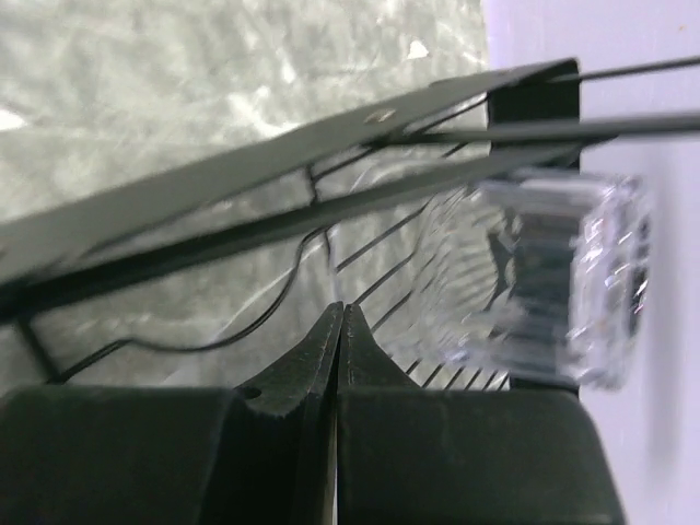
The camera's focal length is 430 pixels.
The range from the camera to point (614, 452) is 36.6 cm.
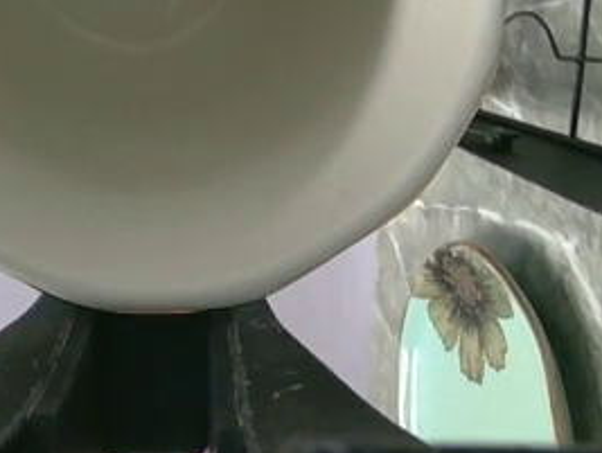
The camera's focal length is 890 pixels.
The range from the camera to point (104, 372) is 10.2 cm.
